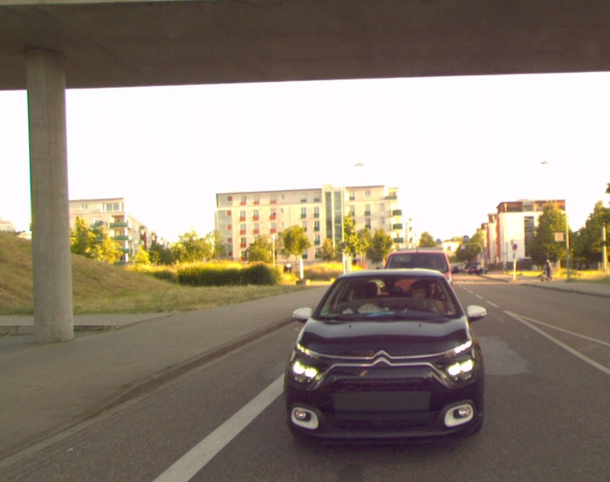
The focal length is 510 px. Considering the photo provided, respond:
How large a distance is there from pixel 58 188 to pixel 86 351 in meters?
3.14

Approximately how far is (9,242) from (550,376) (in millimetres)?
26399

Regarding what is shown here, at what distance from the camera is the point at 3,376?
8.66 meters

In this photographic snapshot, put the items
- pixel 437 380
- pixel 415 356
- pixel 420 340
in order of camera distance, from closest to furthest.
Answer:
pixel 437 380 < pixel 415 356 < pixel 420 340

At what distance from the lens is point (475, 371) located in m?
3.98

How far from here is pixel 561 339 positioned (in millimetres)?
9421

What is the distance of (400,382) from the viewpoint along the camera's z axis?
3.70 metres

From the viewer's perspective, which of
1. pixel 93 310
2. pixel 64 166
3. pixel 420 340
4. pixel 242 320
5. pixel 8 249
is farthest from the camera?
pixel 8 249

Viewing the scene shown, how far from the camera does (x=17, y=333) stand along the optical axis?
43.1ft

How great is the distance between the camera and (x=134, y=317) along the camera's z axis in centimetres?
1648

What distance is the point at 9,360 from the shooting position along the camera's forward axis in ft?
33.4

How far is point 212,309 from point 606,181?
21063mm

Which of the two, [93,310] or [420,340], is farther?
[93,310]

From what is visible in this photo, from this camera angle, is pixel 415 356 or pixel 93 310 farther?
pixel 93 310

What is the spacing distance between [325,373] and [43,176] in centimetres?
882

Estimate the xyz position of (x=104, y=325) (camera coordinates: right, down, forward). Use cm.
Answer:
(-472, 219, 1459)

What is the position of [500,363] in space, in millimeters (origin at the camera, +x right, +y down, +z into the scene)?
(3175, 1963, 7649)

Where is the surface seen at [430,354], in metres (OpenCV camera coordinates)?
(1.05, 0.92, 4.00)

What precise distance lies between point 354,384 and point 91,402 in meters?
4.09

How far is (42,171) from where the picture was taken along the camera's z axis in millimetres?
11173

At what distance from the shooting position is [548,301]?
61.1ft

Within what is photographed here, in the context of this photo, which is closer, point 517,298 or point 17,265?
point 517,298

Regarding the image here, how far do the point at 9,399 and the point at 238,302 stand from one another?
542 inches
